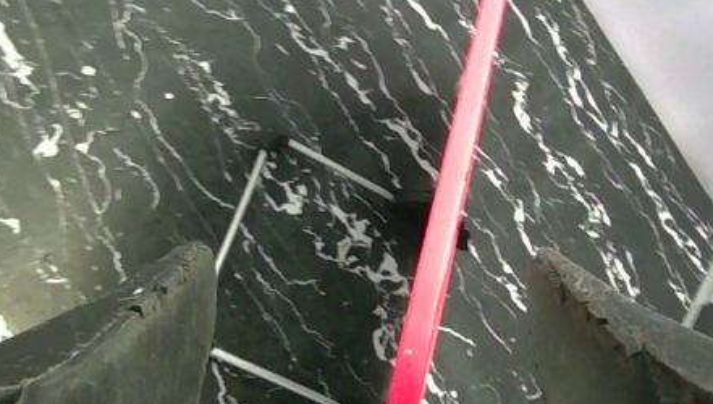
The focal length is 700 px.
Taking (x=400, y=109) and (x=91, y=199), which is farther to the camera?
(x=400, y=109)

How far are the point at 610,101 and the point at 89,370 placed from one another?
29.80 inches

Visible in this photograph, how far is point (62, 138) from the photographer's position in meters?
0.381

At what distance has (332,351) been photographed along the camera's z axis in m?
0.436

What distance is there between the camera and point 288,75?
49.3 cm

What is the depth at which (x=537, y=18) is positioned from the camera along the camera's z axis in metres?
0.730

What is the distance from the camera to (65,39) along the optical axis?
1.318ft

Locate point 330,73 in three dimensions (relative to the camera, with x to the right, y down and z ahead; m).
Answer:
(-0.019, -0.096, 0.519)

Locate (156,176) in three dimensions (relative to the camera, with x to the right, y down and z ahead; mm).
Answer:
(-115, -15, 406)

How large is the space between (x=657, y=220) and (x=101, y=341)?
0.732 meters

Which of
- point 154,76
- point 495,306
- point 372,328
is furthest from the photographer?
point 495,306

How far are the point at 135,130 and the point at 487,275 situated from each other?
285 millimetres

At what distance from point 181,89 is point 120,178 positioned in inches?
2.98

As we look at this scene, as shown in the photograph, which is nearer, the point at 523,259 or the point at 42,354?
the point at 42,354

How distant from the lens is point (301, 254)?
448mm

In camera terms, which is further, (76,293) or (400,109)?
(400,109)

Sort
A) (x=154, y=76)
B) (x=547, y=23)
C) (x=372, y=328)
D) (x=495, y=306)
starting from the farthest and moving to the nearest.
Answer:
(x=547, y=23) → (x=495, y=306) → (x=372, y=328) → (x=154, y=76)

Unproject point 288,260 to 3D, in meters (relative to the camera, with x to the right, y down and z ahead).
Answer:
(-0.042, 0.036, 0.440)

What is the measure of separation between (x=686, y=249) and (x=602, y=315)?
28.49 inches

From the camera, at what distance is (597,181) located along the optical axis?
0.686m

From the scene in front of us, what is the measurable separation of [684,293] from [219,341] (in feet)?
1.721

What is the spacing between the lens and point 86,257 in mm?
366

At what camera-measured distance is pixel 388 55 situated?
566mm
